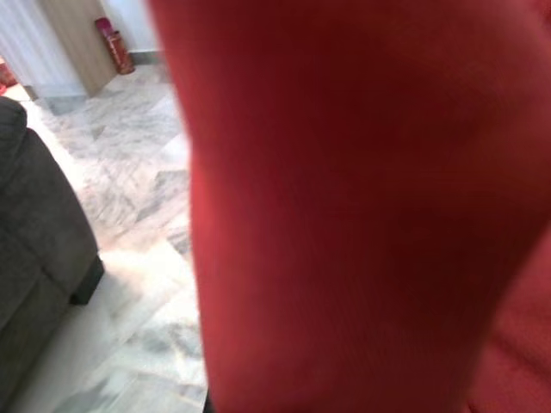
Q: Quick one: depth of pixel <111, 348>? Roughly is fine.
A: Around 35 in
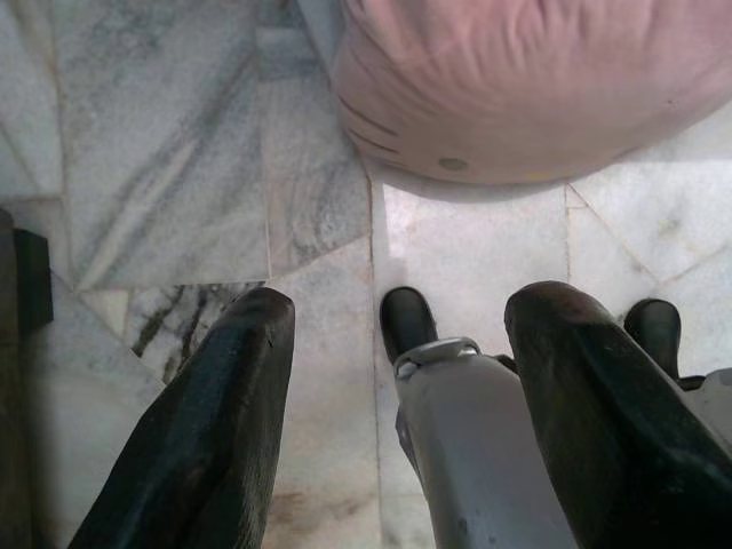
Q: Quick one: depth of pixel <42, 339>? Roughly is fine.
A: Around 26 in
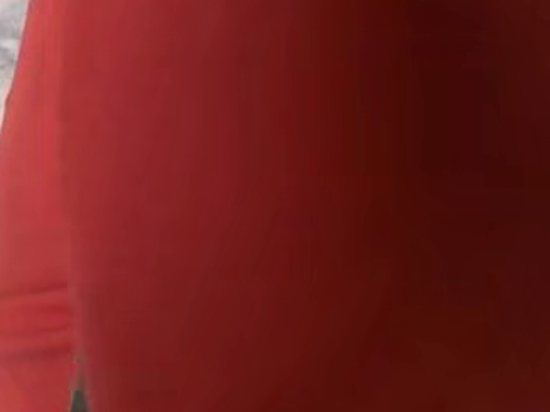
Q: Quick one: depth of pixel <272, 305>? Roughly is fine.
A: Around 2 in
